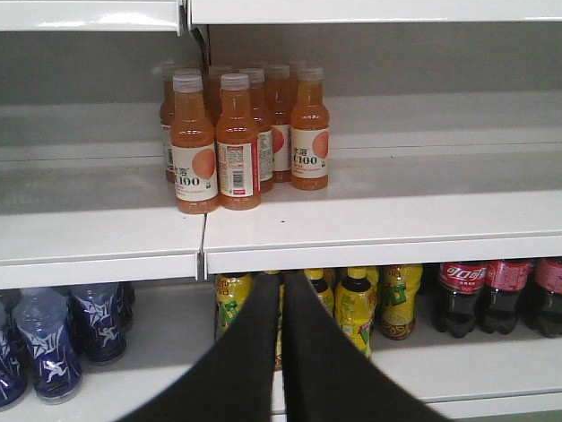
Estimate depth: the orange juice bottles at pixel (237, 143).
Approximately 62.5 cm.
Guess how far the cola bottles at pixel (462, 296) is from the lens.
Approximately 80.5 cm.
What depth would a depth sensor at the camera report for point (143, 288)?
Approximately 98.1 cm.
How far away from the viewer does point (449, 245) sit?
Approximately 59.4 cm.
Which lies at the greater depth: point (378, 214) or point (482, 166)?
Point (482, 166).
